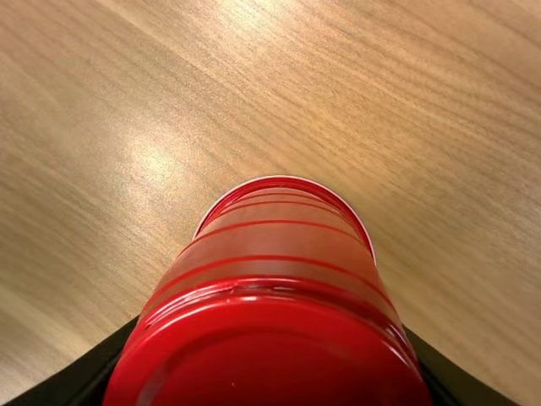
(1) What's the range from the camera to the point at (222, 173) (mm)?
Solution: 167 millimeters
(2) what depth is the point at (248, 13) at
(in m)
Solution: 0.160 meters
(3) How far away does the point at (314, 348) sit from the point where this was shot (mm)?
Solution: 57 millimeters
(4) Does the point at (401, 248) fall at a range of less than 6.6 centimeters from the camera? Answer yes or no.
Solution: No
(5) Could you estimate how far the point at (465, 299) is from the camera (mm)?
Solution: 165 millimeters
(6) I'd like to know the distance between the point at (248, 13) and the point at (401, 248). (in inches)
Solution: 5.5 inches
